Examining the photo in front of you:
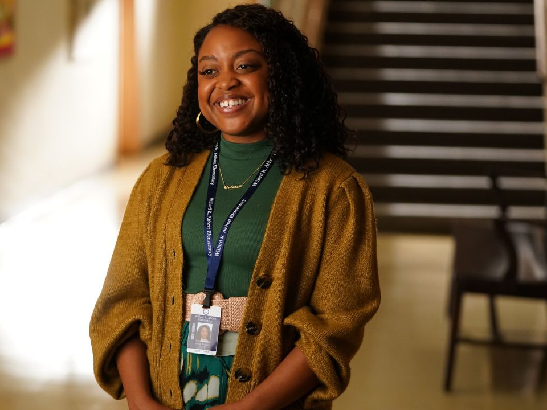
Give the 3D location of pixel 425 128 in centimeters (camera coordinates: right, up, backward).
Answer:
(140, 70, -785)

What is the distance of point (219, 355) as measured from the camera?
5.50 feet

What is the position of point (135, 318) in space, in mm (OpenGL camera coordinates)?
(-278, -230, -1700)

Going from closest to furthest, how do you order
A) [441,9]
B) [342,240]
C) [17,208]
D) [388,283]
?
1. [342,240]
2. [388,283]
3. [17,208]
4. [441,9]

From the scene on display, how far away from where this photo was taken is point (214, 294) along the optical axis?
5.45ft

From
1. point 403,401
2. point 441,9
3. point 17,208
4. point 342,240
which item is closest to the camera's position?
point 342,240

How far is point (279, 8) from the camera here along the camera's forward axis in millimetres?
7162

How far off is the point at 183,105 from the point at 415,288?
14.5 ft

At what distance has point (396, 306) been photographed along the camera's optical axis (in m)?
5.59

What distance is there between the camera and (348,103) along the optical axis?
26.1 feet

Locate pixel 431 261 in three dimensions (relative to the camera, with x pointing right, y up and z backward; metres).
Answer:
(1.23, -0.44, -6.66)

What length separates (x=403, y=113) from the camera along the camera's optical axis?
794 cm

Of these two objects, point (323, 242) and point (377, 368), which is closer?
point (323, 242)

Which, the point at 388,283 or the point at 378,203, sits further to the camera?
the point at 378,203

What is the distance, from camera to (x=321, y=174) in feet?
5.42

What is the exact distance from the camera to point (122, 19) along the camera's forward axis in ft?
35.6

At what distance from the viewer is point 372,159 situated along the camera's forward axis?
302 inches

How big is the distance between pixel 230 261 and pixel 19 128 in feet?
20.4

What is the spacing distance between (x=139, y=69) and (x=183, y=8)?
2.36 meters

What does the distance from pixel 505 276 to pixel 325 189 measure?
2879mm

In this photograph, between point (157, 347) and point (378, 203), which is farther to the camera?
point (378, 203)

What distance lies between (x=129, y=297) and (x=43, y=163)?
6.66 meters

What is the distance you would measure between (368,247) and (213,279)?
1.00 feet
